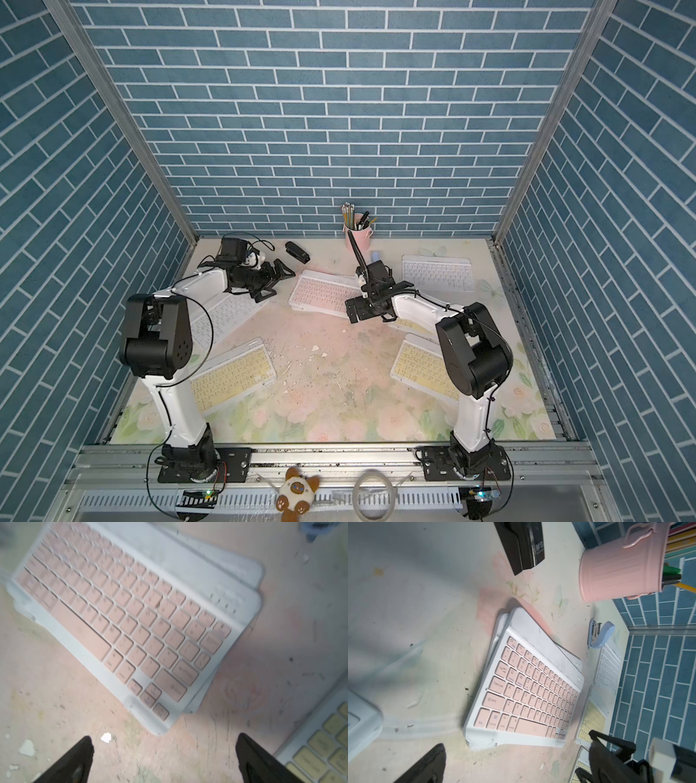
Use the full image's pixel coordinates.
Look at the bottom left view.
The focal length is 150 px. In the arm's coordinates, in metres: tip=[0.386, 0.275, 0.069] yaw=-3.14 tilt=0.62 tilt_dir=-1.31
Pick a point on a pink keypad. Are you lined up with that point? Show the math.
Pink keypad: pixel (131, 612)
Where the gripper would land if lowered straight down: (170, 719)
Gap right in the image ≈ -0.041 m
Gap up in the image ≈ 0.102 m
Image right, in the arm's axes = (cos(yaw), sin(yaw)) = (cos(-3.14), sin(-3.14)) = (-1.000, -0.002)
Image up, in the arm's axes = (-sin(yaw), cos(yaw)) = (0.002, -1.000)
Move = gap right * image right + gap up * image up = -0.041 * (-1.000, -0.002) + 0.102 * (0.002, -1.000) = (0.041, -0.102) m
New position = tip + move = (0.386, 0.275) + (0.041, -0.102) = (0.427, 0.173) m
Distance to move = sqrt(0.041^2 + (-0.102)^2) = 0.110 m
Lined up (within 0.02 m)? 0.110 >= 0.02, so no
